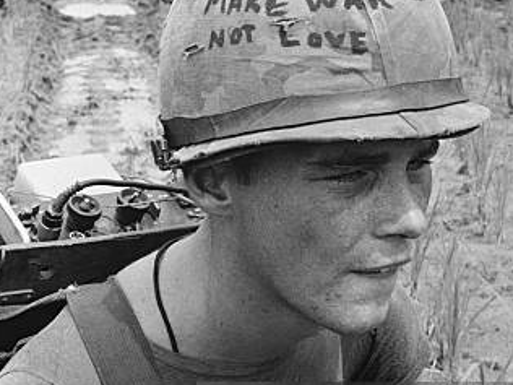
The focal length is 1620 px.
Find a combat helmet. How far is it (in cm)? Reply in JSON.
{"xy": [306, 47], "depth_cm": 135.3}
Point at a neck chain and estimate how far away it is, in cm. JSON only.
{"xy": [159, 296], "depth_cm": 147.3}
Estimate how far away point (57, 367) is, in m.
1.374
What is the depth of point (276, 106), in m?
1.357
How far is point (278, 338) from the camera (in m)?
1.498
